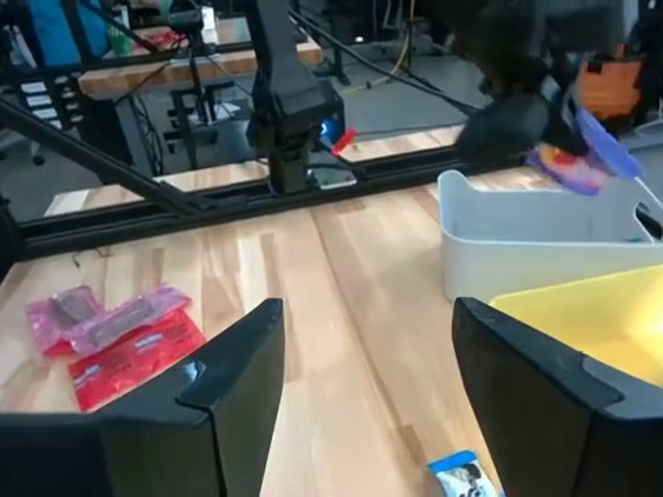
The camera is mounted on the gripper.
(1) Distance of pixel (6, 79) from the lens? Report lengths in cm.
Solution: It's 143.5 centimetres away.
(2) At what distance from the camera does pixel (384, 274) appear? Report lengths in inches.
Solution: Close to 18.6 inches.
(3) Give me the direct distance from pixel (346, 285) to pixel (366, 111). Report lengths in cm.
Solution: Somewhere around 299.2 centimetres.
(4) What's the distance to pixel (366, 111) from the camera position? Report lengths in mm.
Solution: Estimated at 3262 millimetres.
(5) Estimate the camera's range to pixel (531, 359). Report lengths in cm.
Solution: Its depth is about 7.4 centimetres.
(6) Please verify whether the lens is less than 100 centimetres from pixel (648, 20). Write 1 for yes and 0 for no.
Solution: 0
